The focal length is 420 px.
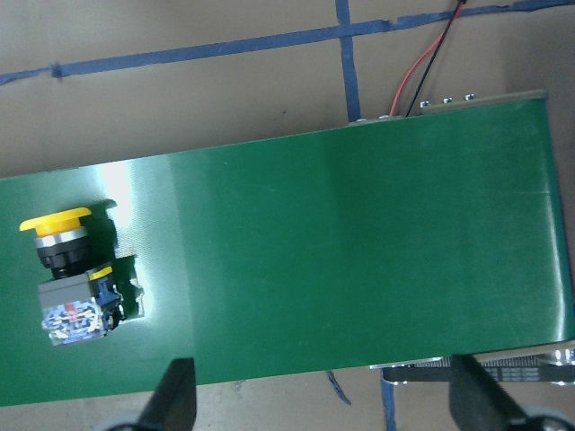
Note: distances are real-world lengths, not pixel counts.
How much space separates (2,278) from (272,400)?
217mm

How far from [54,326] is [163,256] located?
7.5 centimetres

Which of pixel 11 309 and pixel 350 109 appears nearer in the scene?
pixel 11 309

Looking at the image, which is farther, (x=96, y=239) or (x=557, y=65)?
(x=557, y=65)

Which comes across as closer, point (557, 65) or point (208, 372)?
point (208, 372)

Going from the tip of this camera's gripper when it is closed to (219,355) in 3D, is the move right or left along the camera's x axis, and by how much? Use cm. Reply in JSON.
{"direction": "left", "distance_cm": 5.6}

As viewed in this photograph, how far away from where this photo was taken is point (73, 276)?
10.03 inches

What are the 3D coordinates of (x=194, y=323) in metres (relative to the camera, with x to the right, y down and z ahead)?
(-0.061, 0.069, 0.268)

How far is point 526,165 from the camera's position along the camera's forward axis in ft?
0.847

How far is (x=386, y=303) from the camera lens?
262mm

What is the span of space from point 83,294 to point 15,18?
0.251m

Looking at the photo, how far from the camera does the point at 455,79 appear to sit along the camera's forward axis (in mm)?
327

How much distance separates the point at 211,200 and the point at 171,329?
0.087 metres

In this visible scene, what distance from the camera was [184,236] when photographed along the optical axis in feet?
0.883

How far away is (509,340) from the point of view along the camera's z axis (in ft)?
0.843

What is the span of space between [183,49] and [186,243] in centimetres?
16.7

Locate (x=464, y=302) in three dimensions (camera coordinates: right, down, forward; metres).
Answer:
(0.109, 0.054, 0.260)

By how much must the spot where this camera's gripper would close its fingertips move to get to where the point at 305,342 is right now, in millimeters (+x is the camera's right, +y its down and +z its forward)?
(-2, 23, 104)

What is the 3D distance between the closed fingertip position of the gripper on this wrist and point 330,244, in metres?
0.112

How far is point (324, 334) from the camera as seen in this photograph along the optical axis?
0.866 feet

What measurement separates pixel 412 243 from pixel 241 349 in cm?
12.8

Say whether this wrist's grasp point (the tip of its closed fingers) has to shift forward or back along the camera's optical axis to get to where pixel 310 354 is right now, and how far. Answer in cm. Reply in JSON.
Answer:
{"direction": "forward", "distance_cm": 10.4}

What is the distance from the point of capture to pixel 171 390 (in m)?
0.122

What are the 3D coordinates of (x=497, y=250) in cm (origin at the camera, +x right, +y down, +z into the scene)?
(12.9, 2.2, 25.9)

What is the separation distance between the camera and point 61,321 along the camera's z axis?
25.1 centimetres
